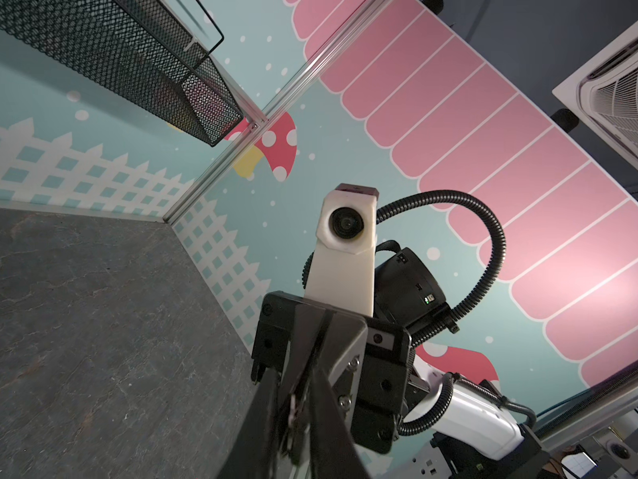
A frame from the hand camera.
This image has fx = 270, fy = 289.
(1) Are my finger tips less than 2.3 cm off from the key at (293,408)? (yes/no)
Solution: yes
